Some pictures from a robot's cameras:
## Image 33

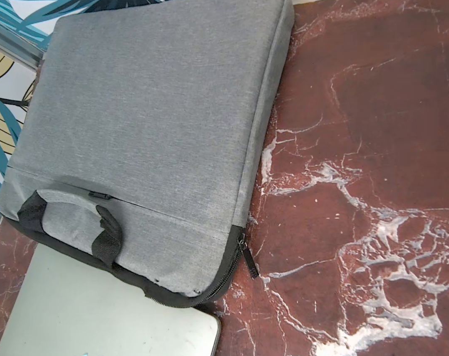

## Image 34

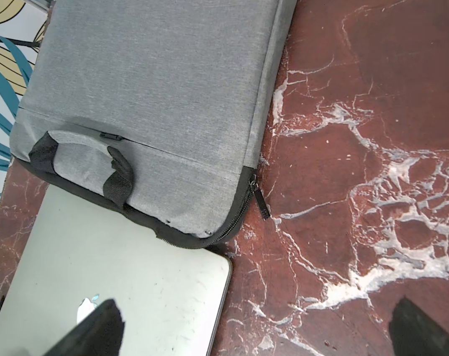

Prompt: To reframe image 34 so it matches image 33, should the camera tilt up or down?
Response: Up.

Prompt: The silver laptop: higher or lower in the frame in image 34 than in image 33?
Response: Higher.

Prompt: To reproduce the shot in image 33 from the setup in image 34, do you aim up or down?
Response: Up.

